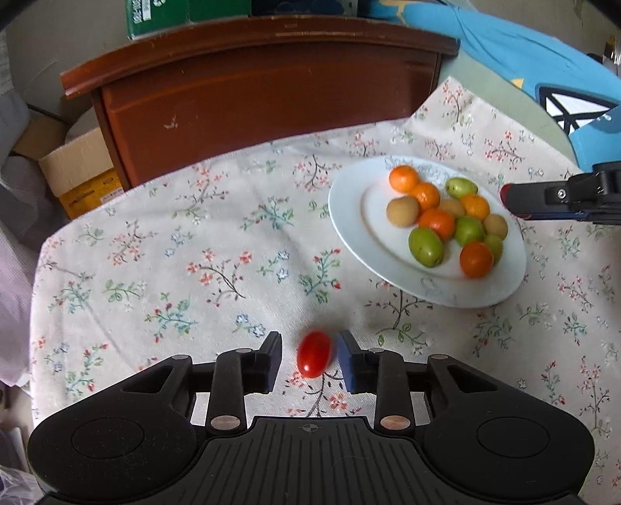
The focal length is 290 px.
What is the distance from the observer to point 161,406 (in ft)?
0.197

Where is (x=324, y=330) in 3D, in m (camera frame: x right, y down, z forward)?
(0.008, 0.041, 0.190)

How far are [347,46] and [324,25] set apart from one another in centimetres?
4.8

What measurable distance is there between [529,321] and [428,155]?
0.248m

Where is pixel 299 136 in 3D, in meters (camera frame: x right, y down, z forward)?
(-0.015, -0.161, 0.328)

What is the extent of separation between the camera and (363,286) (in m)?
0.216

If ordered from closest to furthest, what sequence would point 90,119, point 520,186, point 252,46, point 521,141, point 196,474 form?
point 196,474
point 520,186
point 252,46
point 521,141
point 90,119

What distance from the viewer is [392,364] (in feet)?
0.303

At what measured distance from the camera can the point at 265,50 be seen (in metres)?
0.226

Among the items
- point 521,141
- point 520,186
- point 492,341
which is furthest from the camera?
point 521,141

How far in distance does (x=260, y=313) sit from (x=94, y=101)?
0.844 feet

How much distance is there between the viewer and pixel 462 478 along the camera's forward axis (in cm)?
3.9

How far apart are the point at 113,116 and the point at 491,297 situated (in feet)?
1.223

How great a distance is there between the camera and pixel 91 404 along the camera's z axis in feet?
0.174

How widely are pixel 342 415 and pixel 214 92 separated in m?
0.298

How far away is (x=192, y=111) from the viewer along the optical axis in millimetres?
243

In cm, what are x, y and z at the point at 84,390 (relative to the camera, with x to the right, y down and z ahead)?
(-16.3, 8.8, 14.6)

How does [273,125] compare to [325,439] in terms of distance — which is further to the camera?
[273,125]

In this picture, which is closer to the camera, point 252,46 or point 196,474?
point 196,474

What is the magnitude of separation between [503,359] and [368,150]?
28.2cm

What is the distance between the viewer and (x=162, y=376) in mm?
83

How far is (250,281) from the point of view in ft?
0.698

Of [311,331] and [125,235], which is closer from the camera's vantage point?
[311,331]
